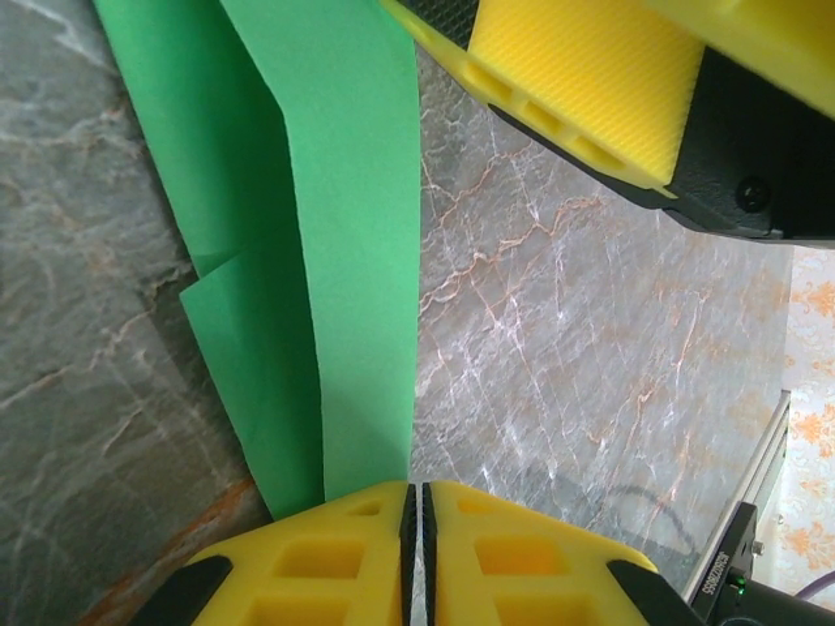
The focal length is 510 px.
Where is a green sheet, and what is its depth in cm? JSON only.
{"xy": [225, 74], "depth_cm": 6.3}
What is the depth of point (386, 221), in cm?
7.9
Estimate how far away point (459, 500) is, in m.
0.081
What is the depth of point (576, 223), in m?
0.144
